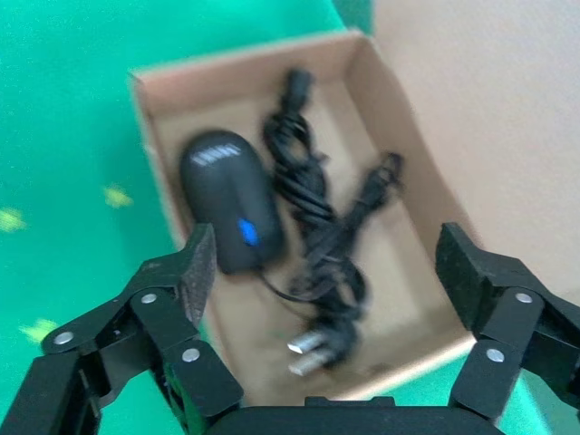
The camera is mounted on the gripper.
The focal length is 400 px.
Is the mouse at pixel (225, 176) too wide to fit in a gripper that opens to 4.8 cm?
Yes.
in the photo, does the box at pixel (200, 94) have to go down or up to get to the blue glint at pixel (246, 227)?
Down.
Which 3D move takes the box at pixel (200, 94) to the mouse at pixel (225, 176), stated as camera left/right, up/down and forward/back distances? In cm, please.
2.8 cm to the right; 7.1 cm down; 3.8 cm back.
